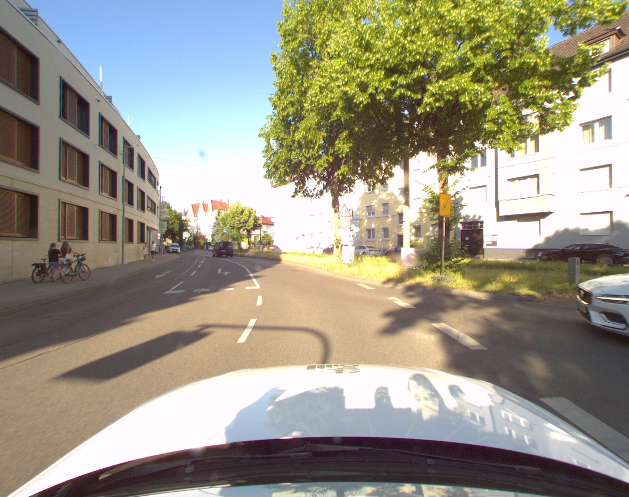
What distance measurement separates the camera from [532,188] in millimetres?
23551

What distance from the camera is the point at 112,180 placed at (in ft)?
76.3

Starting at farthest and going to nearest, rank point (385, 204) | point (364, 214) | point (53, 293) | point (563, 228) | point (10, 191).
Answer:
point (364, 214) > point (385, 204) > point (563, 228) > point (10, 191) > point (53, 293)

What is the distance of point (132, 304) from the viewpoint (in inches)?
340

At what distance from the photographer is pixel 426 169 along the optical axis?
1395 cm

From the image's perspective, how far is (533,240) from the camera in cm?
2406

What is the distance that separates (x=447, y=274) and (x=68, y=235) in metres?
18.8

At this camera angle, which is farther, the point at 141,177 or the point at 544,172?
the point at 141,177

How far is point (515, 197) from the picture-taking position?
80.7ft

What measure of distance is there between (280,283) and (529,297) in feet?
26.1

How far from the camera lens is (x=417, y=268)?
11.9m

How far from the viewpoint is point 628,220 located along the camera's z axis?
761 inches

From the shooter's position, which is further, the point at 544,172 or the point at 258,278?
the point at 544,172

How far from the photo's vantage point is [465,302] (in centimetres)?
759

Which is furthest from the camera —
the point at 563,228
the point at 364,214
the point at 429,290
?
the point at 364,214

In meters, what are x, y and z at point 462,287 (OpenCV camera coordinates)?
(4.30, 1.10, 9.01)

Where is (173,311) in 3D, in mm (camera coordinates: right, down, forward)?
(-3241, 1443, 7572)

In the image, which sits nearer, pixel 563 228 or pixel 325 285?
pixel 325 285

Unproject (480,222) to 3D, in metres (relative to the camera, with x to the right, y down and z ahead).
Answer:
(16.95, -2.57, 31.49)

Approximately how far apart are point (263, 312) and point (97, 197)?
18731 mm

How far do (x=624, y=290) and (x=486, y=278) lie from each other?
19.4 ft

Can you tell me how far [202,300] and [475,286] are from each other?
294 inches

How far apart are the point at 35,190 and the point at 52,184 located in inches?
49.6
